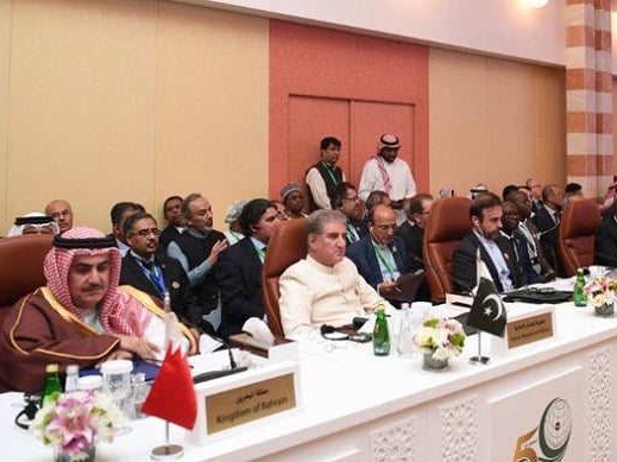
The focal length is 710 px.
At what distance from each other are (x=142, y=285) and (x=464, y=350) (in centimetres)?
189

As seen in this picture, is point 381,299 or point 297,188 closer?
point 381,299

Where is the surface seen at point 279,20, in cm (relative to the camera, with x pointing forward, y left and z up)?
(684, 27, 202)

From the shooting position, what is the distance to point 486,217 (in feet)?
14.3

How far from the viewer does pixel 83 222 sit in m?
5.67

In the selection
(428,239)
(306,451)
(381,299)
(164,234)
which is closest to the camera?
(306,451)

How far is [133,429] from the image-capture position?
1732 millimetres

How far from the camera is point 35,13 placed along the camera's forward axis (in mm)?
5311

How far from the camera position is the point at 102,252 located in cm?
246

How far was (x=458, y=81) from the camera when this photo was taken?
8758mm

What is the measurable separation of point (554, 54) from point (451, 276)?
638cm

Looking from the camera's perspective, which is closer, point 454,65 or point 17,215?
point 17,215

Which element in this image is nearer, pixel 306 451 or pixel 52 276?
pixel 306 451

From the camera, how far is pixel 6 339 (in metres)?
2.26

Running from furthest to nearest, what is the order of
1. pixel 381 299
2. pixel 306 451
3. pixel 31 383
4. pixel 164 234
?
pixel 164 234 > pixel 381 299 > pixel 31 383 > pixel 306 451

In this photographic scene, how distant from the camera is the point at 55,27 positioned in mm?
5419

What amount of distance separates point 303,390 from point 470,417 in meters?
0.53

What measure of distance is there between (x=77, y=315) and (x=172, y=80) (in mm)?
3960

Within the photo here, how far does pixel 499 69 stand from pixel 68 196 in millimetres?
6057

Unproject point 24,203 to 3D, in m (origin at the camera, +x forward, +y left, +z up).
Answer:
(5.31, 2.13, 0.21)

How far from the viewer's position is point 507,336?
2.35 meters

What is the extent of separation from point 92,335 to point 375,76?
590 cm

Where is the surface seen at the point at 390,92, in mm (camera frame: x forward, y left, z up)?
(7907, -906, 1538)
